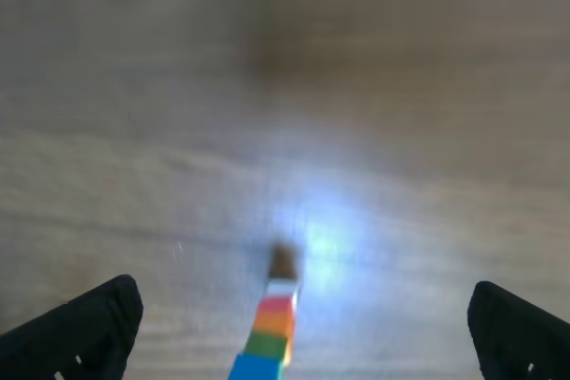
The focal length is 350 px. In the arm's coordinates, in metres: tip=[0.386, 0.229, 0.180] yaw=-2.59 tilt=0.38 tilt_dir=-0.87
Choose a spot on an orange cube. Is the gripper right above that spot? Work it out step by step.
Orange cube: pixel (276, 315)
Where the gripper would land: (318, 203)
Offset right in the image ≈ -0.027 m
Offset up in the image ≈ -0.075 m
Image right, in the arm's axes = (cos(yaw), sin(yaw)) = (cos(-2.59), sin(-2.59)) = (-0.852, -0.524)
Image up, in the arm's axes = (-sin(yaw), cos(yaw)) = (0.524, -0.852)
Move = offset right × image right + offset up × image up = -0.027 × (-0.852, -0.524) + (-0.075) × (0.524, -0.852) = (-0.016, 0.078) m
Target = tip + move = (0.386, 0.229) + (-0.016, 0.078) = (0.370, 0.307) m
Length of the move = √((-0.016)² + 0.078²) = 0.080 m
Lined up (within 0.02 m)? 0.080 ≥ 0.02, so no
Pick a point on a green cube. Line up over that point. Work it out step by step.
Green cube: pixel (267, 346)
Where the gripper would land: (318, 203)
Offset right in the image ≈ -0.029 m
Offset up in the image ≈ -0.081 m
Image right, in the arm's axes = (cos(yaw), sin(yaw)) = (cos(-2.59), sin(-2.59)) = (-0.852, -0.524)
Image up, in the arm's axes = (-sin(yaw), cos(yaw)) = (0.524, -0.852)
Move = offset right × image right + offset up × image up = -0.029 × (-0.852, -0.524) + (-0.081) × (0.524, -0.852) = (-0.018, 0.084) m
Target = tip + move = (0.386, 0.229) + (-0.018, 0.084) = (0.368, 0.313) m
Length of the move = √((-0.018)² + 0.084²) = 0.086 m
Lined up before moving (within 0.02 m)? 0.086 ≥ 0.02, so no
